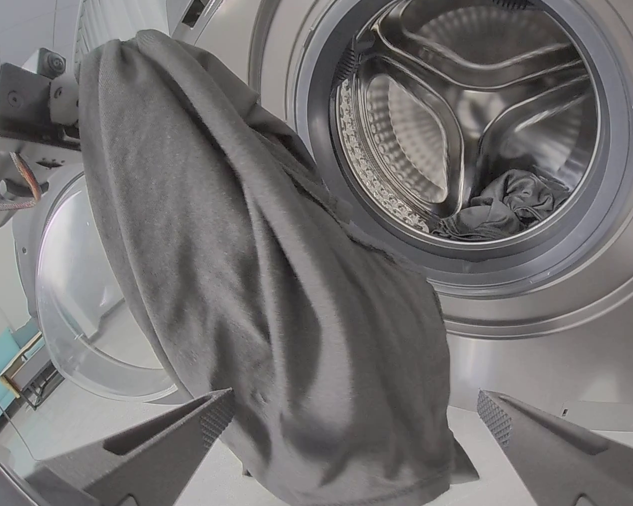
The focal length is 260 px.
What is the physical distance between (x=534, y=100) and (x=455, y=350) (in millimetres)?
425

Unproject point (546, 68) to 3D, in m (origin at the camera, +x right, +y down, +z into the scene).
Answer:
(0.351, -0.303, 0.262)

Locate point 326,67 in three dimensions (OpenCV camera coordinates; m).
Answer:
(0.006, -0.194, 0.239)

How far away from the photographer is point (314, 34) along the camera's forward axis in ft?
0.676

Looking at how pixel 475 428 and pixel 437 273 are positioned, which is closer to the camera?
pixel 437 273

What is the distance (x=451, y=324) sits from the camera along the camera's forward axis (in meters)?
0.300

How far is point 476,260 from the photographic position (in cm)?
27.9

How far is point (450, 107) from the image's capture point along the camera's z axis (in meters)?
0.390

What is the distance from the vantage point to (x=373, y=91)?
19.23 inches

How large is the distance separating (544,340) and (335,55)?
0.386 metres

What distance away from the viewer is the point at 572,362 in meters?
0.200

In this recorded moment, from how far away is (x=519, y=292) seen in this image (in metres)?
0.215

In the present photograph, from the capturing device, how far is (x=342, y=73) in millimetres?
264

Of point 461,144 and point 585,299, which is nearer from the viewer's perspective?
point 585,299

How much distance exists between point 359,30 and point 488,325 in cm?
35.9

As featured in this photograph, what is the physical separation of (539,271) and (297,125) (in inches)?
11.75

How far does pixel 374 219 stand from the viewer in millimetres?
355

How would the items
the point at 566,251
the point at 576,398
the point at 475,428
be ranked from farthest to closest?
the point at 475,428
the point at 576,398
the point at 566,251

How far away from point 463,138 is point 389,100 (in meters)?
0.177

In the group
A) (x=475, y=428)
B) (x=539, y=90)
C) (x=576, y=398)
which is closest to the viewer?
(x=576, y=398)

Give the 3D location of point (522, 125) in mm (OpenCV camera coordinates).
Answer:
(344, -226, 336)

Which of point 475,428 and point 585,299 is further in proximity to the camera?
point 475,428

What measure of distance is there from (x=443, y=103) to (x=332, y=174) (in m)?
0.276
